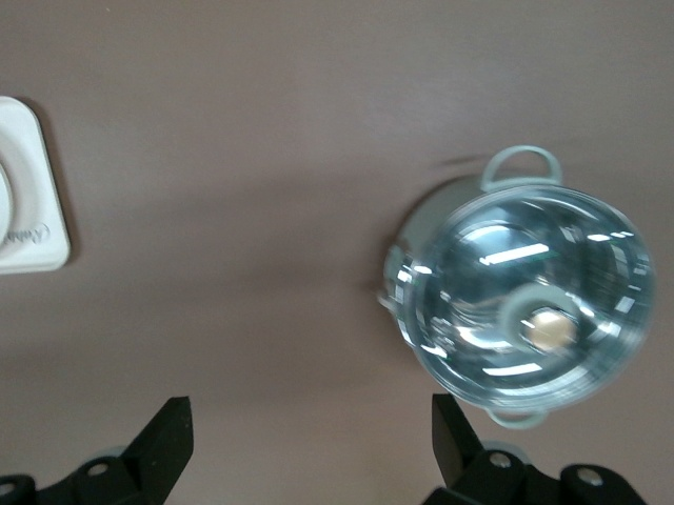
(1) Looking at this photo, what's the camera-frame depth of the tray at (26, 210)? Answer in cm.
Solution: approximately 53.6 centimeters
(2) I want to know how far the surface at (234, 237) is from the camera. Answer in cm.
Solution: approximately 53.9 centimeters
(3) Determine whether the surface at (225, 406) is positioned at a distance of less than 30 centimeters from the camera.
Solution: nope
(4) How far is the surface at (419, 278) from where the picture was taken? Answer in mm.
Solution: approximately 418 millimeters
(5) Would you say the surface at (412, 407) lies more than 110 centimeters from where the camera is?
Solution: nope
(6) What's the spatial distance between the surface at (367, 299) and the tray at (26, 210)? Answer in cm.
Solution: approximately 46.8 centimeters
